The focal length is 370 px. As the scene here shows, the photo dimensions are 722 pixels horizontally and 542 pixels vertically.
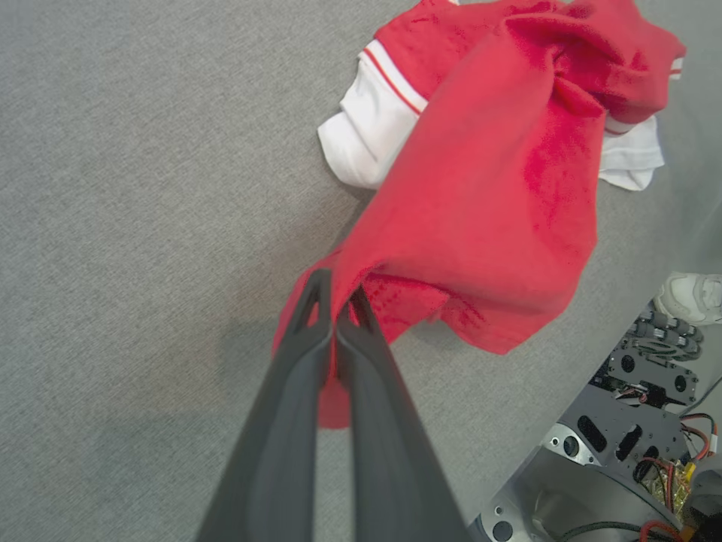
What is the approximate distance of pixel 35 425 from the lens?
178mm

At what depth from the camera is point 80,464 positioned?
0.18 m

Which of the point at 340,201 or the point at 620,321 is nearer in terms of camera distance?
the point at 340,201

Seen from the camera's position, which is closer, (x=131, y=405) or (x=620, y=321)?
(x=131, y=405)

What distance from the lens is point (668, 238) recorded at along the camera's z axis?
1.027 feet

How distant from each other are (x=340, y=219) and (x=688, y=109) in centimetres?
32.4

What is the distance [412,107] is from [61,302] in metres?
0.24

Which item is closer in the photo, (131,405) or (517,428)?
(131,405)

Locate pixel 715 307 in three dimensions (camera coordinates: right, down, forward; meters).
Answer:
(0.570, 0.059, 0.629)

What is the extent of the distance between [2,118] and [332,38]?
21.0cm

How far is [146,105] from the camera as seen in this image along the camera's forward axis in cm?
20.7

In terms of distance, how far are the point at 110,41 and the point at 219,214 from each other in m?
0.13

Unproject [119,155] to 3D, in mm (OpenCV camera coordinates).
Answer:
(-143, -69, 201)

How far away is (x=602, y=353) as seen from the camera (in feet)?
0.95

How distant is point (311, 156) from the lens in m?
0.23

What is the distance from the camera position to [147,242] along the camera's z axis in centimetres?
20.0

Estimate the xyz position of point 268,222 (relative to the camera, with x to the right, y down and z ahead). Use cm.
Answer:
(-5.6, -3.0, 21.8)

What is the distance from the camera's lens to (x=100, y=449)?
0.613 ft

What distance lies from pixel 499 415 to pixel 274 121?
0.24 metres

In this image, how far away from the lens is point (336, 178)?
0.23 m

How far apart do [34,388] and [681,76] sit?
20.77 inches
